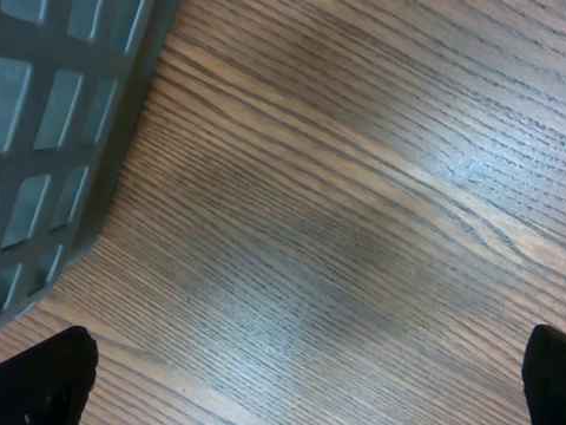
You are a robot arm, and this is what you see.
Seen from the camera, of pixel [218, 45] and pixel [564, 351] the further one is pixel [218, 45].
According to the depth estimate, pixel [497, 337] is 7in from the camera.
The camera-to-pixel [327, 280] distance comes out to 8in.
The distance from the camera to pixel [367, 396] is 8in.
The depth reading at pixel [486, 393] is 7in.
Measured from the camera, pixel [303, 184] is 7in away.
